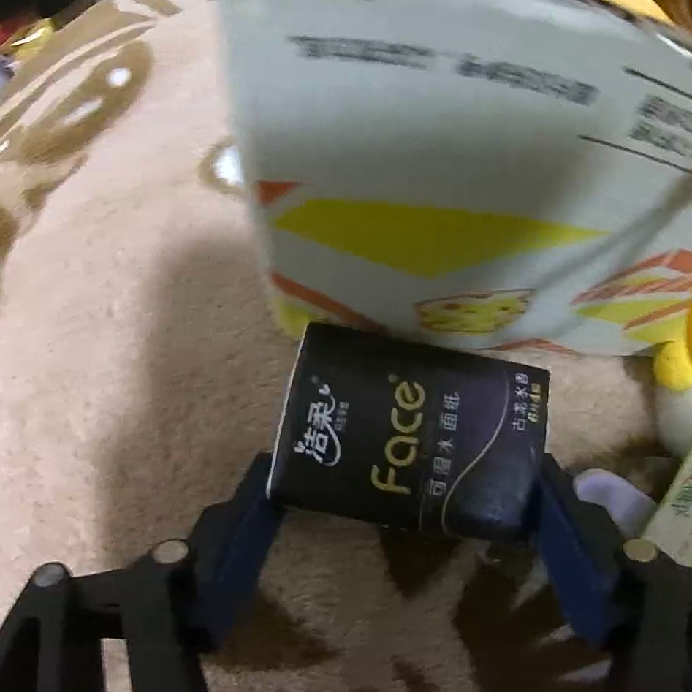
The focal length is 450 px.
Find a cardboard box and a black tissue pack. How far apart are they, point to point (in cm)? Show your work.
Cardboard box: at (449, 160), depth ≈ 5.9 cm
Black tissue pack: at (411, 445), depth ≈ 9.9 cm
Offset across the image ≈ 4.8 cm
Depth offset = 9.9 - 5.9 = 4.0 cm
Distance = √(offset across the image² + depth offset²) = √(4.8² + 4.0²) = 6.2 cm
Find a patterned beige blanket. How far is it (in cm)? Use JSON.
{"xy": [45, 380], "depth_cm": 11.3}
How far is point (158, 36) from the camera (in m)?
0.175
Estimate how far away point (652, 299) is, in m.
0.094
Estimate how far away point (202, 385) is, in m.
0.119
